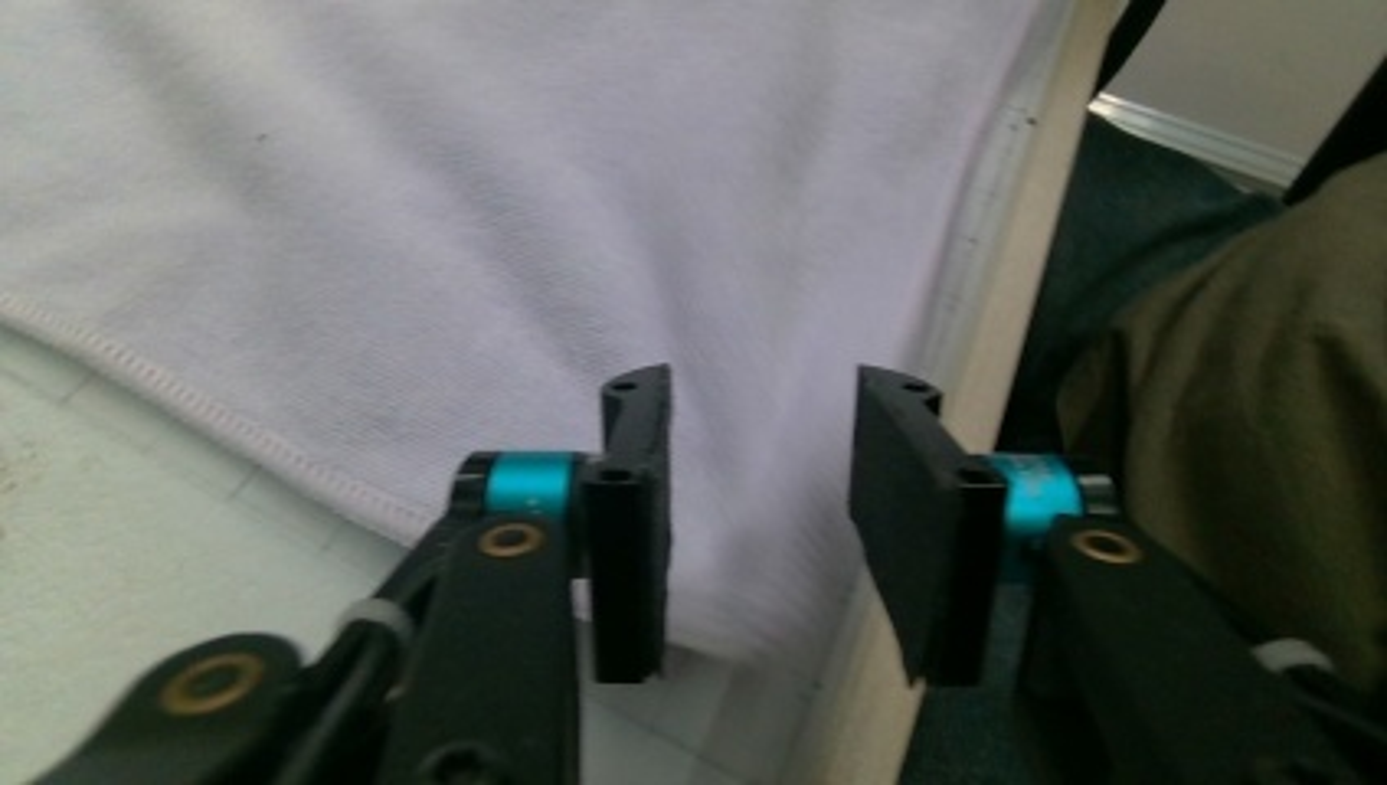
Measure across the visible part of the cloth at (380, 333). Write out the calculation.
True size ≈ 20.3 cm
Edges: (34, 333), (914, 333)
Size in the image = 914 − 34 = 880 px
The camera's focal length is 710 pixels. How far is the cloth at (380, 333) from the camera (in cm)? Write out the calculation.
Depth = focal length × true size ÷ size in the image = 710 × 20.3 ÷ 880 = 16.4 cm
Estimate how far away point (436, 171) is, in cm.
19.0
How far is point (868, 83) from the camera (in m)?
0.22
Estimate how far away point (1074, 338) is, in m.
0.30
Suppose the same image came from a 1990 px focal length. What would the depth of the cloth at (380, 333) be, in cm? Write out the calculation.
Depth = focal length × true size ÷ size in the image = 1990 × 20.3 ÷ 880 = 45.9 cm
